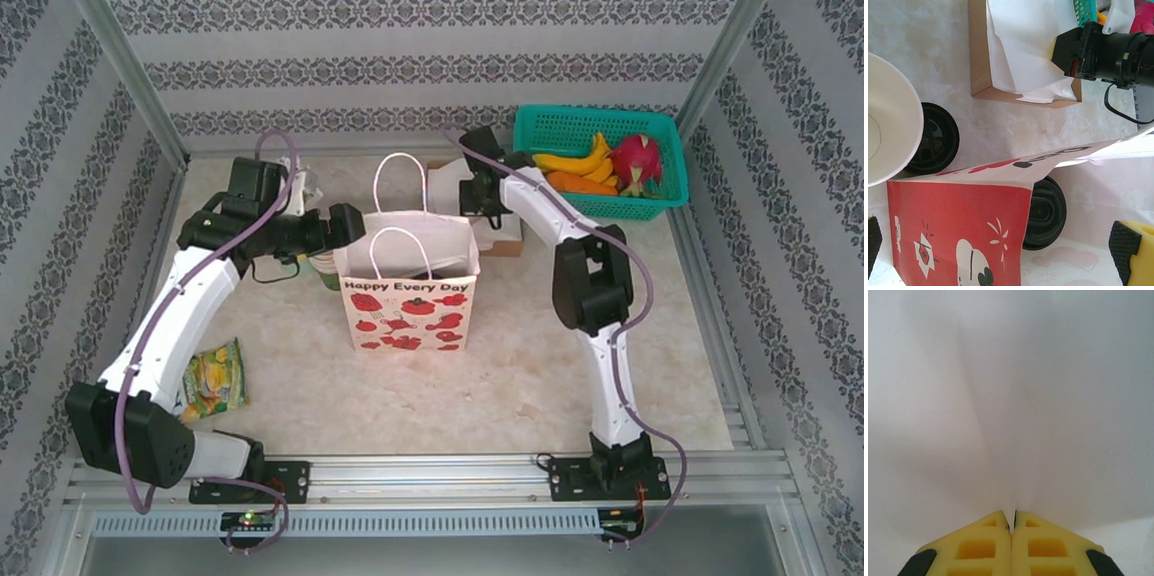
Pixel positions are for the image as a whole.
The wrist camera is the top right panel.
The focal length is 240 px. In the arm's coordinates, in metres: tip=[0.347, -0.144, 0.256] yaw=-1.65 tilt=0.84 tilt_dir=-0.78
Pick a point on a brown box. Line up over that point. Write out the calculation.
Brown box: at (977, 53)
Where the gripper would land: (916, 206)
Error right in the picture ~ 0.113 m
Error up in the picture ~ 0.212 m
Picture right, in the arm's axes = (cos(yaw), sin(yaw)) = (cos(-1.65), sin(-1.65)) = (-0.079, -0.997)
Picture up, in the arm's axes = (-sin(yaw), cos(yaw)) = (0.997, -0.079)
Move = error right * picture right + error up * picture up = 0.113 * (-0.079, -0.997) + 0.212 * (0.997, -0.079) = (0.202, -0.129) m
New position = tip + move = (0.347, -0.144) + (0.202, -0.129) = (0.549, -0.273) m
Distance to move = sqrt(0.202**2 + (-0.129)**2) = 0.240 m
Lined up to begin with (within 0.02 m)? 0.240 >= 0.02, so no
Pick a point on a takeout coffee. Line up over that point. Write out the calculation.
Takeout coffee: at (1048, 211)
Where the gripper would land: (916, 206)
Error right in the picture ~ 0.160 m
Error up in the picture ~ -0.015 m
Picture right, in the arm's axes = (cos(yaw), sin(yaw)) = (cos(-1.65), sin(-1.65)) = (-0.079, -0.997)
Picture up, in the arm's axes = (-sin(yaw), cos(yaw)) = (0.997, -0.079)
Move = error right * picture right + error up * picture up = 0.160 * (-0.079, -0.997) + (-0.015) * (0.997, -0.079) = (-0.028, -0.158) m
New position = tip + move = (0.347, -0.144) + (-0.028, -0.158) = (0.319, -0.302) m
Distance to move = sqrt((-0.028)**2 + (-0.158)**2) = 0.160 m
Lined up to begin with (within 0.02 m)? 0.160 >= 0.02, so no
